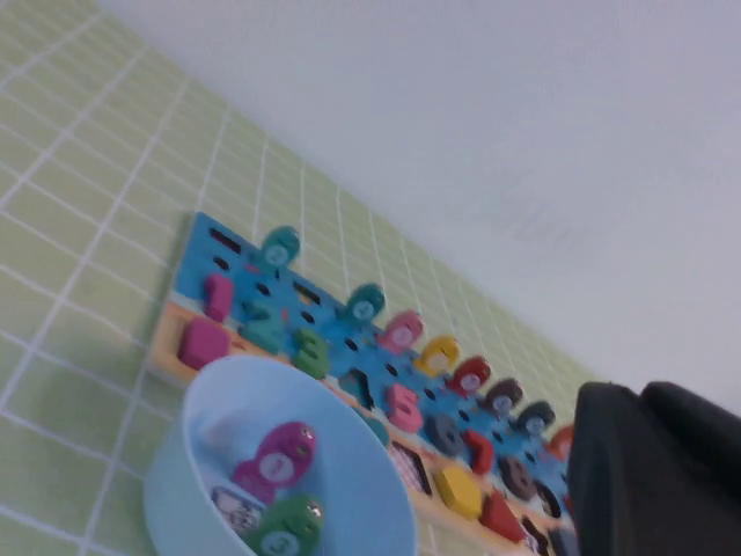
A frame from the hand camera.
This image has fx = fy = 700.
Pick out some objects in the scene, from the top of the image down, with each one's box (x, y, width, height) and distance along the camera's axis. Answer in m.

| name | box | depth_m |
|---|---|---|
| blue wooden puzzle board | [174, 213, 393, 300] | 0.480 |
| teal fish toy | [254, 226, 46, 47] | 0.481 |
| teal fish toy | [338, 283, 48, 45] | 0.513 |
| magenta square block | [178, 317, 52, 53] | 0.363 |
| green number three | [291, 329, 39, 51] | 0.436 |
| light blue bowl | [145, 356, 272, 200] | 0.324 |
| magenta fish toy | [232, 422, 84, 82] | 0.309 |
| yellow hexagon block | [433, 466, 49, 54] | 0.433 |
| red triangle block | [479, 490, 47, 53] | 0.446 |

